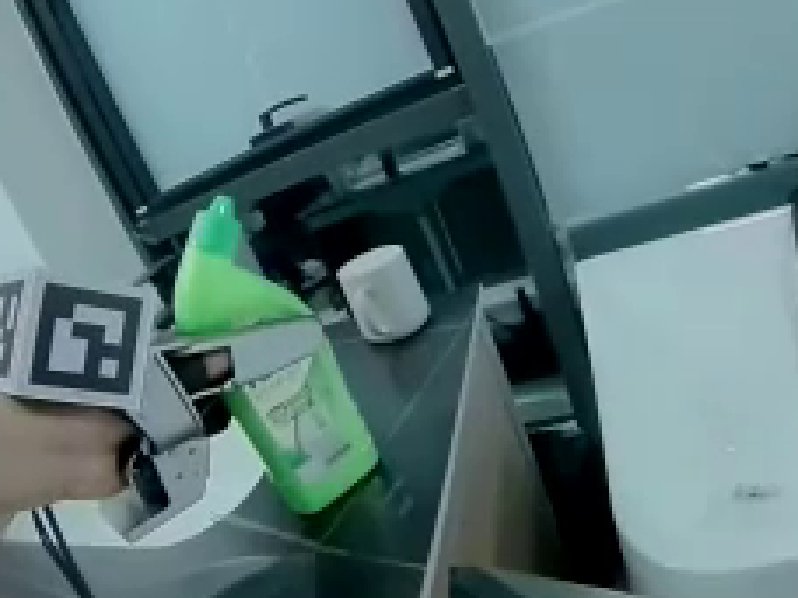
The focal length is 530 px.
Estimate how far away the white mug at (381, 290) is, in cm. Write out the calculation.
Actual span ≈ 10.2 cm
Edge pixels: (364, 253), (402, 336)
Apparent span = sqrt((402 - 364)^2 + (336 - 253)^2) = 91 px
Distance from the camera = focal length * actual span / apparent span = 530 * 10.2 / 91 = 59.4 cm
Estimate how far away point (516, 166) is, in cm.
100.3
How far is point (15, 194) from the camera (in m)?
1.009
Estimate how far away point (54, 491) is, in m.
0.253
